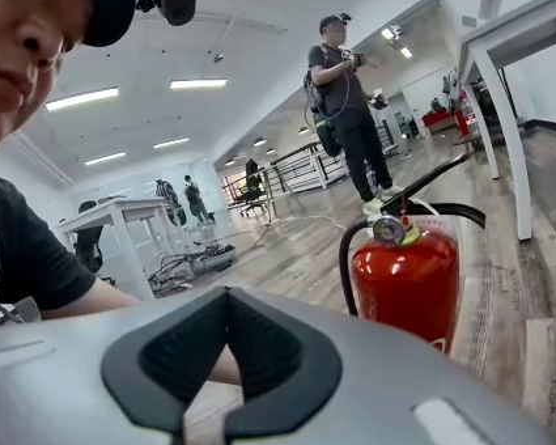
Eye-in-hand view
Let me know the depth of the fire extinguisher at pixel x=404, y=282. Give it in meters. ~0.20 m.
Let me know the depth of pixel x=297, y=35. Give it in meters. ~3.04 m.
Let me know the depth of pixel x=259, y=258. Give it in meters. ~1.53 m.
